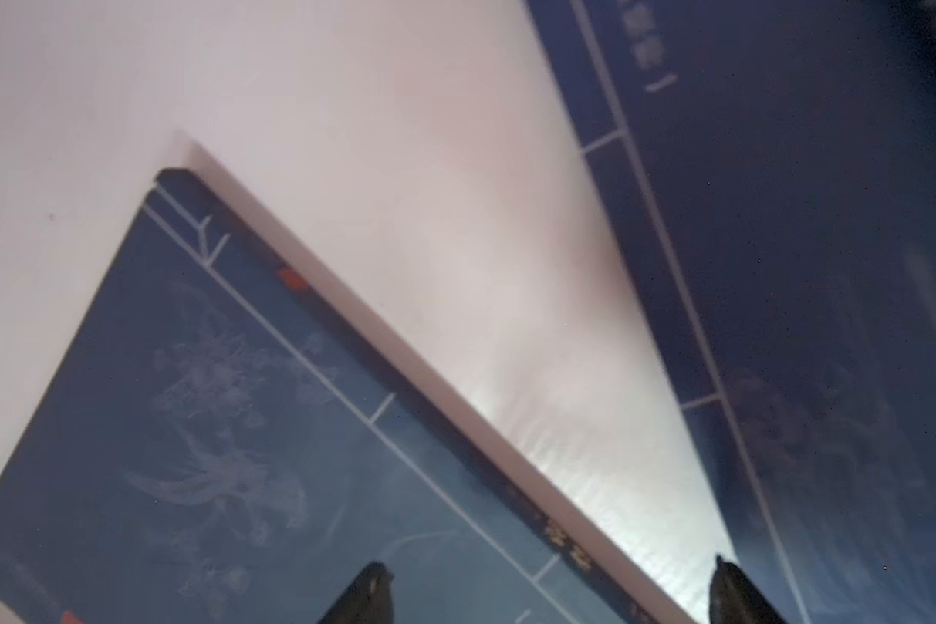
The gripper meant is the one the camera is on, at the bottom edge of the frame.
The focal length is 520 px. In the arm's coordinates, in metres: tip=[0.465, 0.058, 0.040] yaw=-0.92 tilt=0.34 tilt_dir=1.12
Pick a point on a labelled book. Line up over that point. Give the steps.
Labelled book: at (251, 450)
Where the gripper would land: (562, 515)
Offset right in the image ≈ -0.078 m
Offset up in the image ≈ 0.010 m
Image right, in the arm's axes = (cos(yaw), sin(yaw)) = (cos(-0.92), sin(-0.92)) = (0.606, -0.796)
Image up, in the arm's axes = (-sin(yaw), cos(yaw)) = (0.796, 0.606)
Move = offset right × image right + offset up × image up = -0.078 × (0.606, -0.796) + 0.010 × (0.796, 0.606) = (-0.039, 0.068) m
New position = tip + move = (0.465, 0.058) + (-0.039, 0.068) = (0.426, 0.126) m
Length of the move = √((-0.039)² + 0.068²) = 0.078 m
Lined up to begin with (within 0.02 m)? 0.078 ≥ 0.02, so no
